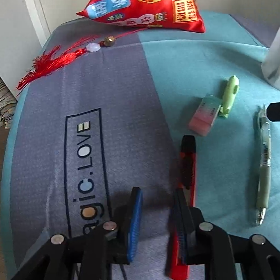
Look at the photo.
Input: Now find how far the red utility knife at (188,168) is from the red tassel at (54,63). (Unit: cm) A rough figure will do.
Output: 22 centimetres.
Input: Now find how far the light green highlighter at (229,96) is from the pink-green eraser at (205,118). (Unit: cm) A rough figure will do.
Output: 5 centimetres.
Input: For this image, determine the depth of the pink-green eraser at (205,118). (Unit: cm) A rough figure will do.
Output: 16 centimetres.
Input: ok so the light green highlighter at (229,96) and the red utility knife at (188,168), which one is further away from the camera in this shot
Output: The light green highlighter.
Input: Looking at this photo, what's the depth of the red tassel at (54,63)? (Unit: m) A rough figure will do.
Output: 0.19 metres.
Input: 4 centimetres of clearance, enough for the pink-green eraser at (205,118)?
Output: Yes.
